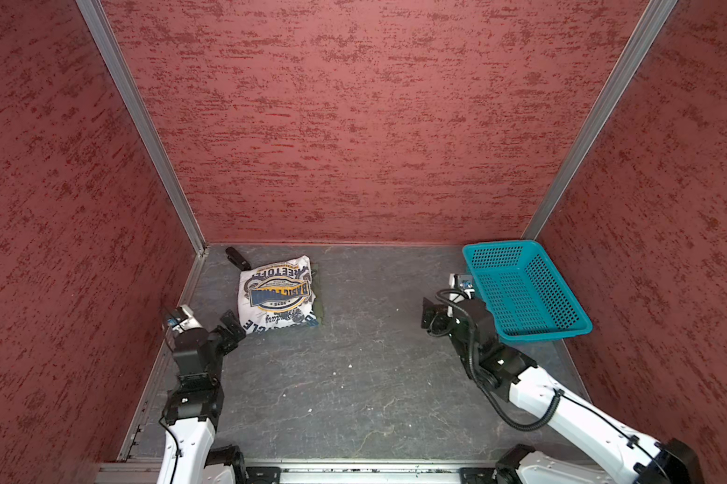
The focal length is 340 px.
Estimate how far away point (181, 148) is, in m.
0.981
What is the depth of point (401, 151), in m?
0.978
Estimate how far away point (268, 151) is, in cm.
98.1
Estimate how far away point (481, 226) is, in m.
1.203
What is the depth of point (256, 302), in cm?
99.1
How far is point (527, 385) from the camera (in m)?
0.536
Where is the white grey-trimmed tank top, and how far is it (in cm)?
(272, 295), 99.5 cm
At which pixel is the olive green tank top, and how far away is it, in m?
(314, 269), 1.132 m
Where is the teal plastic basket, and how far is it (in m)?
(517, 282), 1.142 m
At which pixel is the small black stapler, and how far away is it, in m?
(233, 256), 1.163 m
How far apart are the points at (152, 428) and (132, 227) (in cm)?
51.2
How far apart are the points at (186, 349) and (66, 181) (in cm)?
43.9
